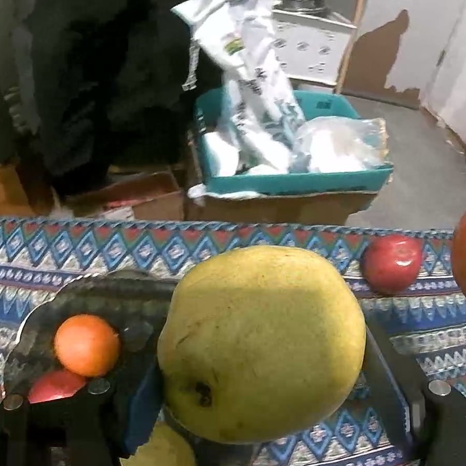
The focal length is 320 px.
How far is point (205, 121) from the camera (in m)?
0.582
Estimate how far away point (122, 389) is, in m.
0.072
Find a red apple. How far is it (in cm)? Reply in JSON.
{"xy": [392, 263], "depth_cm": 34.4}
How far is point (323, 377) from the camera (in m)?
0.080
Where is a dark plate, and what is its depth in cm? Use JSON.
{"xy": [104, 300], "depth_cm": 30.4}
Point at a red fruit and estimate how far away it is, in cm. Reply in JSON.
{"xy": [54, 386], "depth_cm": 20.0}
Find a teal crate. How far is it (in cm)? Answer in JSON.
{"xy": [296, 170], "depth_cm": 55.4}
